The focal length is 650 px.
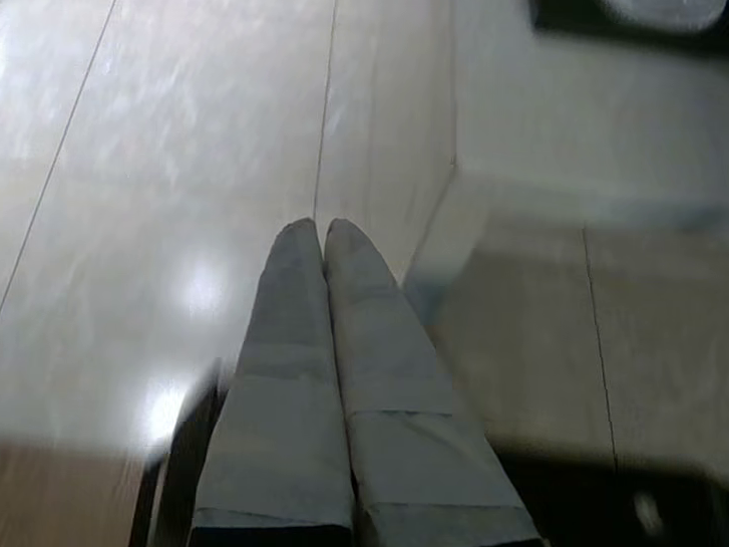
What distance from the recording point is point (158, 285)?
4.307 ft

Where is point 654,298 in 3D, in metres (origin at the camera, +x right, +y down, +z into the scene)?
(0.581, 0.051, 1.439)

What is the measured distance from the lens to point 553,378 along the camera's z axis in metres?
1.33

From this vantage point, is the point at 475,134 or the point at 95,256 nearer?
the point at 475,134

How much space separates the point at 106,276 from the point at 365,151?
26.84 inches

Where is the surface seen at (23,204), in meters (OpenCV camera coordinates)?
(-0.753, -0.154, 1.347)

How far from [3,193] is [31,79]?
0.36 m

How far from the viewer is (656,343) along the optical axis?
55.12 inches

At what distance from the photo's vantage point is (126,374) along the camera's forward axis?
1203 millimetres

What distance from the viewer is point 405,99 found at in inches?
66.97

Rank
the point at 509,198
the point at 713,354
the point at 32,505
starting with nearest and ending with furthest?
the point at 509,198, the point at 32,505, the point at 713,354

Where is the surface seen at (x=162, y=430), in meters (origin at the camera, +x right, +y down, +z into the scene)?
(-0.372, 0.289, 1.161)

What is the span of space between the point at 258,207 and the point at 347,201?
205 mm

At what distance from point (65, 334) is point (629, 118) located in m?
1.08

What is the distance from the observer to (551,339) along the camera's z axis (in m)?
1.37

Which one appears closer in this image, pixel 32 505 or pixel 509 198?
pixel 509 198

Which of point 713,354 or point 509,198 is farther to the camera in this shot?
point 713,354

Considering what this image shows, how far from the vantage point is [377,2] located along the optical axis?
187.5 centimetres

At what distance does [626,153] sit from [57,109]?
141.6 centimetres

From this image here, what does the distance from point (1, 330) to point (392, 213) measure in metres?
0.87

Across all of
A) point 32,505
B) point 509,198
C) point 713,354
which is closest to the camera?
point 509,198

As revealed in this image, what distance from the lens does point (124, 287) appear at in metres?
1.29

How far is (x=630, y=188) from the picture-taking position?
464 millimetres
